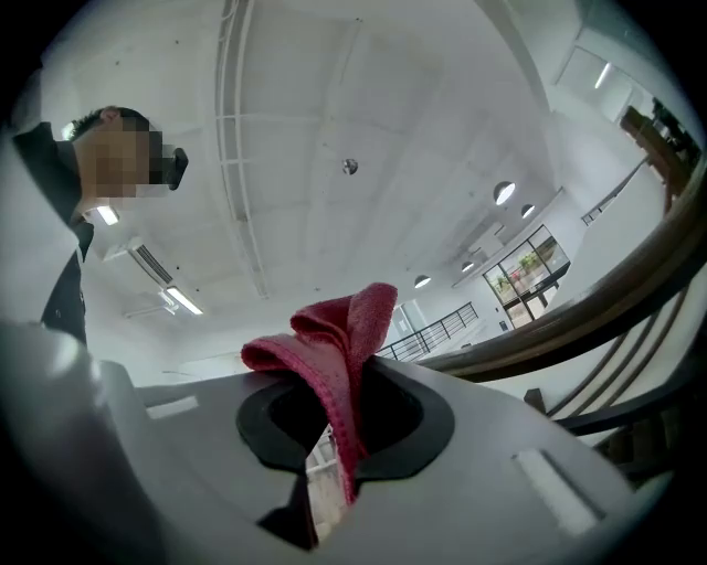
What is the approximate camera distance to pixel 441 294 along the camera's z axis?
6490 millimetres

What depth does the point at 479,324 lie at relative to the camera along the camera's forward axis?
5.776 metres

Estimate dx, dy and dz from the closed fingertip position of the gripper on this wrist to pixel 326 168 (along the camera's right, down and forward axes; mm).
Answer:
(-374, -1657, 2111)

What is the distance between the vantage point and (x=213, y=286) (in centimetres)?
298.7

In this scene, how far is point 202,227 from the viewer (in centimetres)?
197.3

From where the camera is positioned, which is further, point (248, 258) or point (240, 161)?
point (248, 258)

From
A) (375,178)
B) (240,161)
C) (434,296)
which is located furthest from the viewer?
(434,296)

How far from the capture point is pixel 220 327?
3.581 m

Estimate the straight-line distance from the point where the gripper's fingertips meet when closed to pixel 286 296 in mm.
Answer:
4679

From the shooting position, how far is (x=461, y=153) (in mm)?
2528

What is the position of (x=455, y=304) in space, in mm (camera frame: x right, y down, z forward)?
(4379, 1174, 6393)

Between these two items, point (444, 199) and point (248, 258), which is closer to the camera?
point (248, 258)

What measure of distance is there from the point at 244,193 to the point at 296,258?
6.333 feet

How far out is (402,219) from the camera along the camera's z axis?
3764 millimetres

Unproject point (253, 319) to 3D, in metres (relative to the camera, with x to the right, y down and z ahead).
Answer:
(-2.599, 1.138, 3.974)

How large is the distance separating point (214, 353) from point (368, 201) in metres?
5.156

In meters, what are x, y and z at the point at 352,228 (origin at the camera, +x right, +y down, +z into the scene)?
(0.015, -1.019, 3.513)

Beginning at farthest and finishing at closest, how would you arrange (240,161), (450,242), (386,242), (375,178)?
(450,242), (386,242), (375,178), (240,161)

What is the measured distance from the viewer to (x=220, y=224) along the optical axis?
207.7 centimetres

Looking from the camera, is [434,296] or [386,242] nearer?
[386,242]

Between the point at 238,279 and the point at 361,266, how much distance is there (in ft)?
10.512

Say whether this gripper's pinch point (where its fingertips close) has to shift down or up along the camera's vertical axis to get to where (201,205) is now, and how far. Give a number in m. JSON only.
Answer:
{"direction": "up", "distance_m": 1.015}

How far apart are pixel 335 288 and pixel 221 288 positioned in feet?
9.607

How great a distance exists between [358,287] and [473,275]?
4.847 metres

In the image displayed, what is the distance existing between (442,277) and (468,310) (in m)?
1.906

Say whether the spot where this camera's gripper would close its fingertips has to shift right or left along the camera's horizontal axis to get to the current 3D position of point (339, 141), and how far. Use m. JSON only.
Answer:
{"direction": "left", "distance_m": 0.165}

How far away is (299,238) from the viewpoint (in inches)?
126.20
